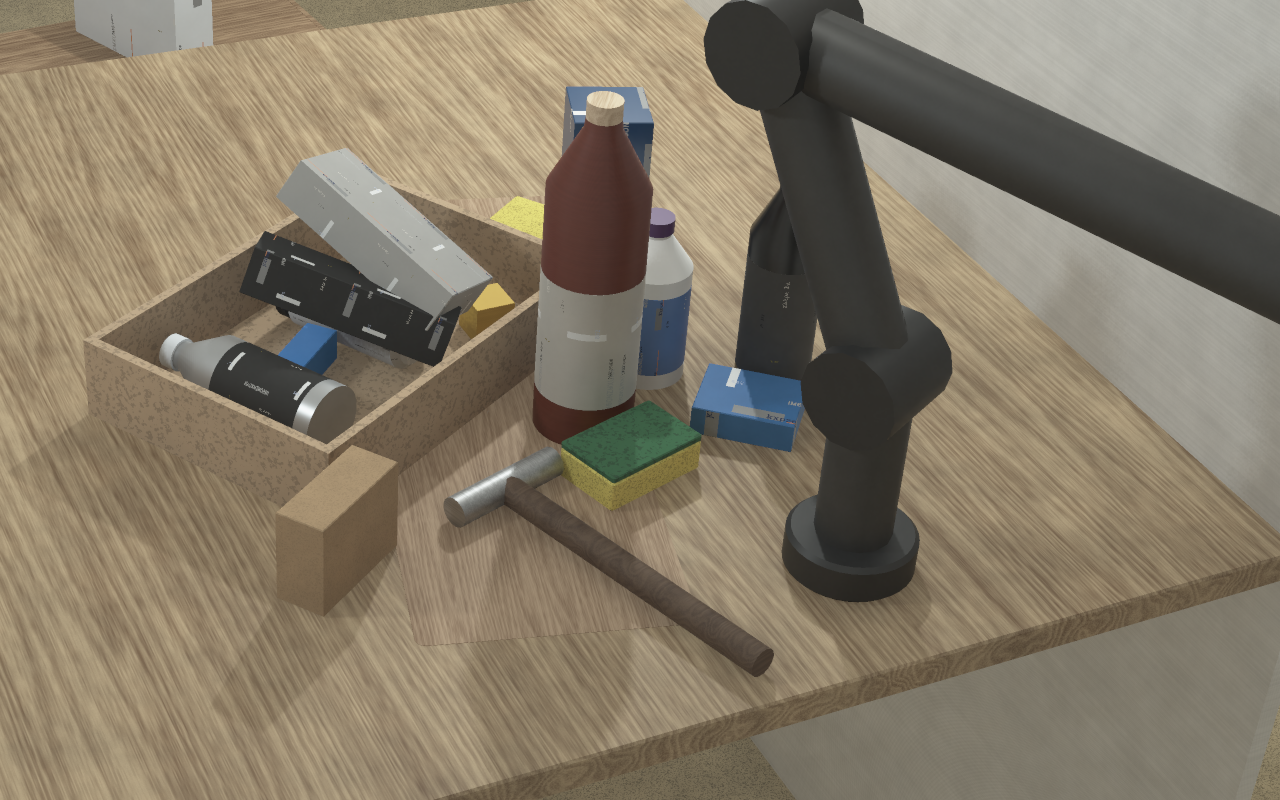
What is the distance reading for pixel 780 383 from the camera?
202.3cm

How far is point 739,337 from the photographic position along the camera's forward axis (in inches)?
80.61

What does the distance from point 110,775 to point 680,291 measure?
669mm

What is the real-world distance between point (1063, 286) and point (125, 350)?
85.9 centimetres

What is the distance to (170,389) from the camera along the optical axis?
188.0cm

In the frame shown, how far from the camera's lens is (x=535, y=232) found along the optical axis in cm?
220.8

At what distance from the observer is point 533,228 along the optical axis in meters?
2.214

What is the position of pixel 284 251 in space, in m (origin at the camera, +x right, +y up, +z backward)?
(-0.301, 0.126, -1.948)

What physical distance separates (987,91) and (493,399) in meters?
0.608

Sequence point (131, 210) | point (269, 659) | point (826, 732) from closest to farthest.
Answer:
point (269, 659) → point (131, 210) → point (826, 732)

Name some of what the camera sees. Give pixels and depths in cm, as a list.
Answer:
- bottle [264,383]: 190.2 cm

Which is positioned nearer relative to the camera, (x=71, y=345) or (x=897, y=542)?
(x=897, y=542)

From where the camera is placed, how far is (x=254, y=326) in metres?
2.080

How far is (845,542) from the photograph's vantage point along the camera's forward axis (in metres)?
1.814

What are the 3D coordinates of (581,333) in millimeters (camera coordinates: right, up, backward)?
(-48, 55, -1901)

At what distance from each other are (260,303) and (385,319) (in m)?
0.196

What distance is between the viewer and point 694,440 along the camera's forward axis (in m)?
1.931

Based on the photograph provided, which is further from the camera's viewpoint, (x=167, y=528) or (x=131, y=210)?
(x=131, y=210)
